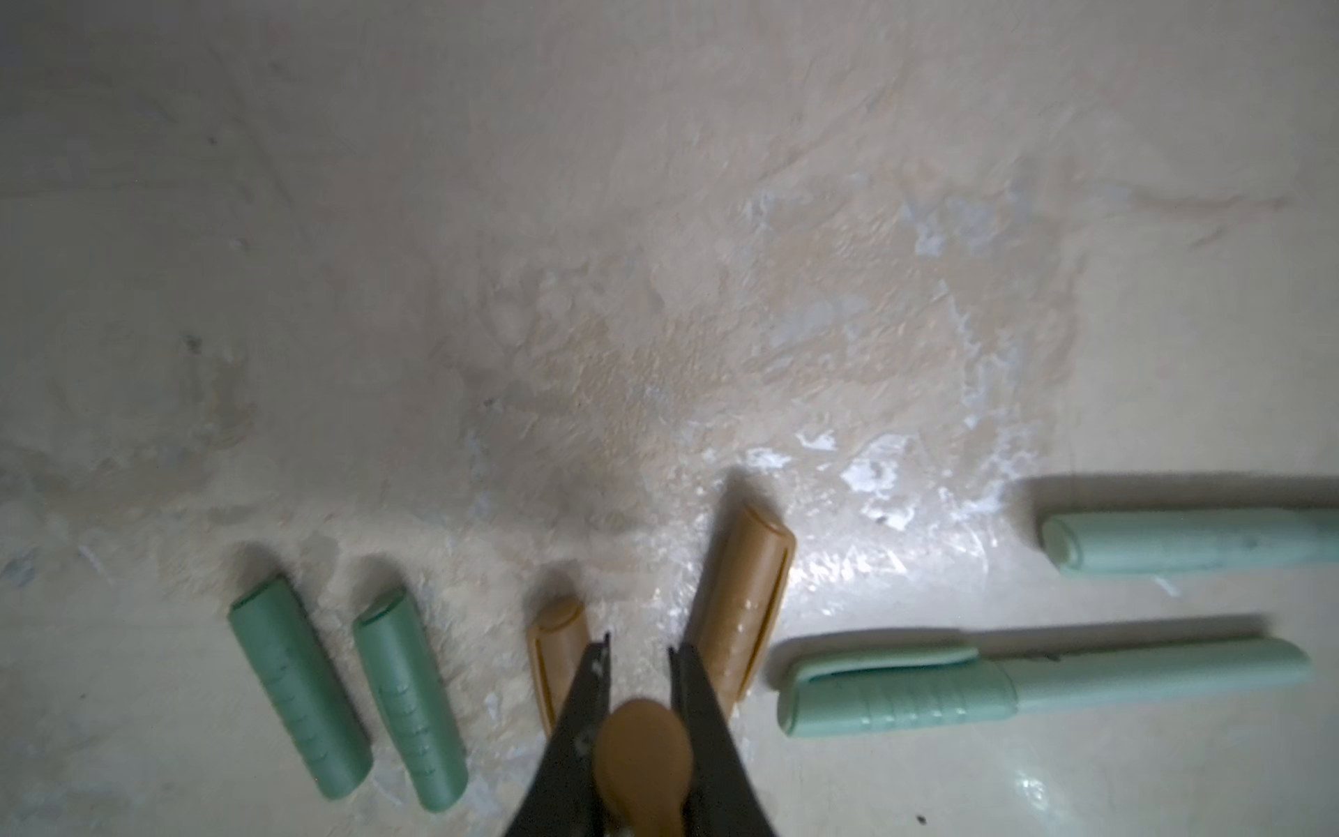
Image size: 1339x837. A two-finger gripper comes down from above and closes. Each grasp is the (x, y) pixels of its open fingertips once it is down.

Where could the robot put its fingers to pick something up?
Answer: [[252, 531], [368, 792]]

